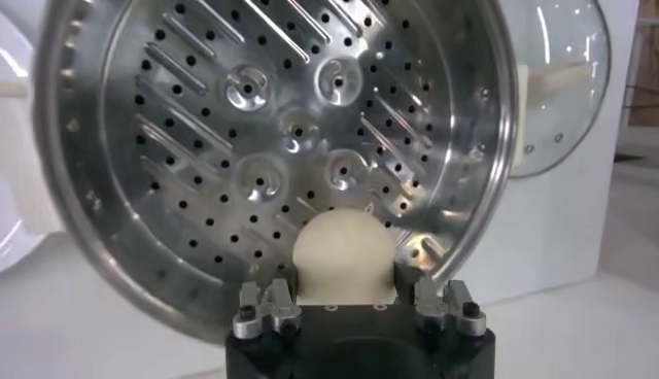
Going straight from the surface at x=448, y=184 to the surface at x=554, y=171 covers 340 mm.
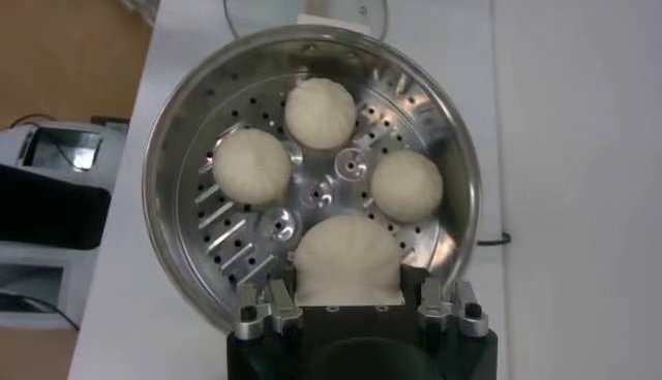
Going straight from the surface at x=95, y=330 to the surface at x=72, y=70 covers 1215 mm.
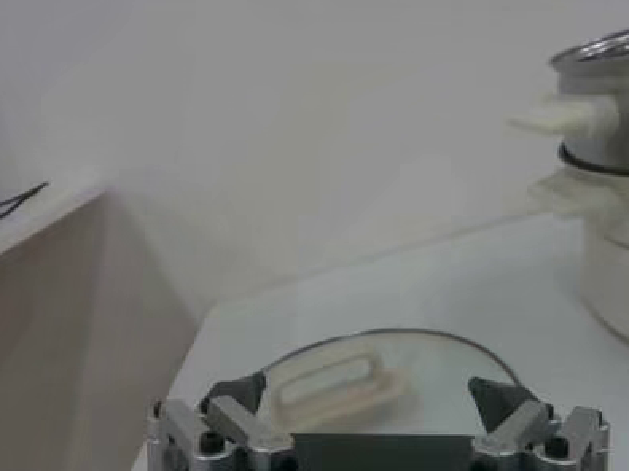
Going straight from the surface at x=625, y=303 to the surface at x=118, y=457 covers 777 mm.
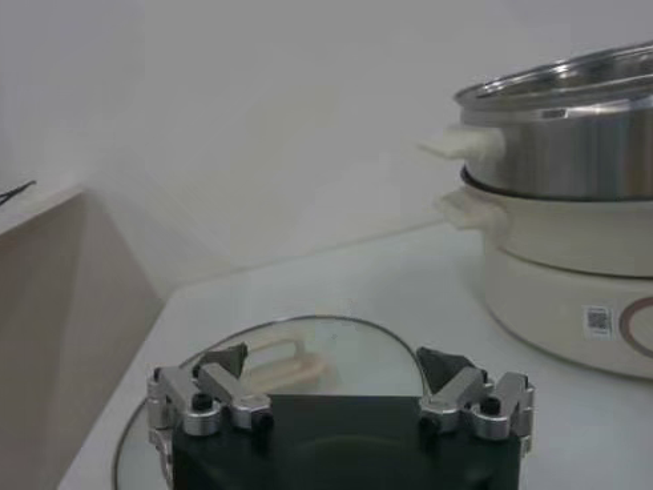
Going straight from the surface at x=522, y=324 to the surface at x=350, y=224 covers 360 mm.
